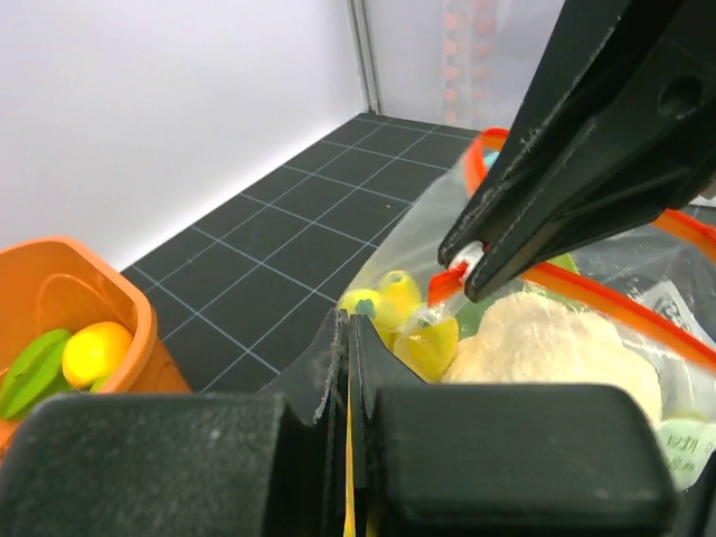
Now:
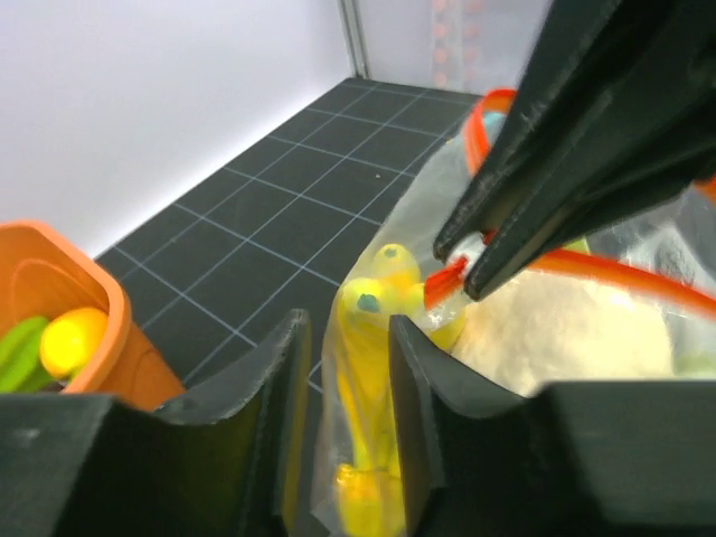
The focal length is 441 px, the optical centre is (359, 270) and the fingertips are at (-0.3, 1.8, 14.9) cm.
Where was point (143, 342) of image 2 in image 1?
[164, 355]
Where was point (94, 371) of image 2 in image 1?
[121, 378]
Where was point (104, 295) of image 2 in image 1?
[128, 308]
